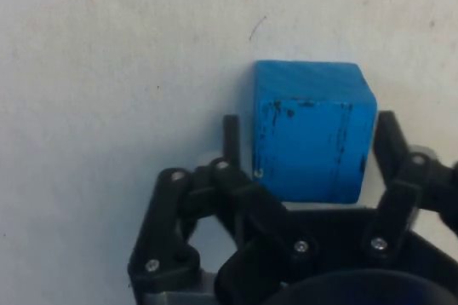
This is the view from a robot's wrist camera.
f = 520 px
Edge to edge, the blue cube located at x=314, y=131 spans 50 mm.
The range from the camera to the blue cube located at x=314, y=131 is 215 mm.
